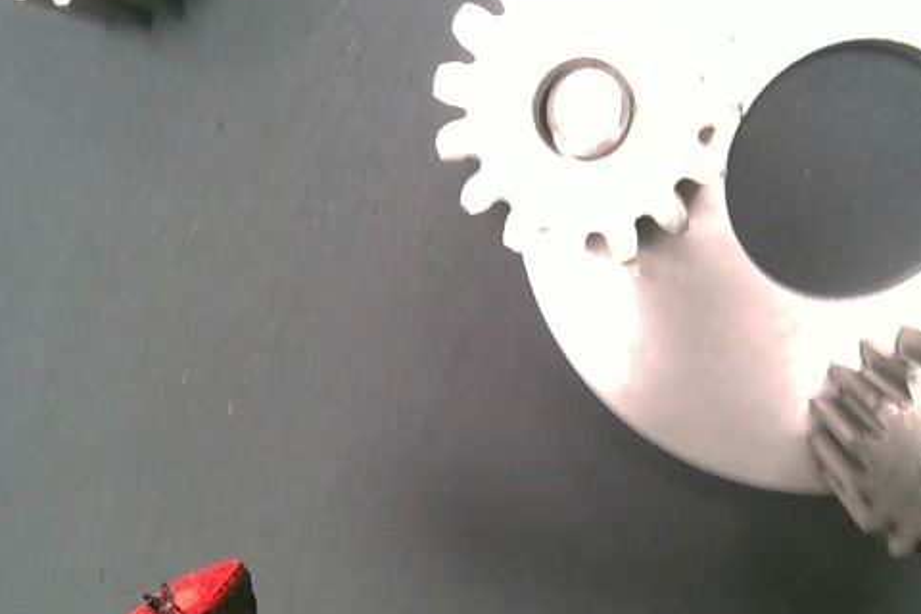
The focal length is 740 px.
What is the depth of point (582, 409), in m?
0.174
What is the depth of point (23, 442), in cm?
18.6
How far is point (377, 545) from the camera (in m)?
0.190
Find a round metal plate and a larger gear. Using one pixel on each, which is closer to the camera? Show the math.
Round metal plate: at (699, 350), depth ≈ 15.7 cm
Larger gear: at (584, 93), depth ≈ 12.0 cm
Comparison: 12.0 < 15.7
Answer: larger gear
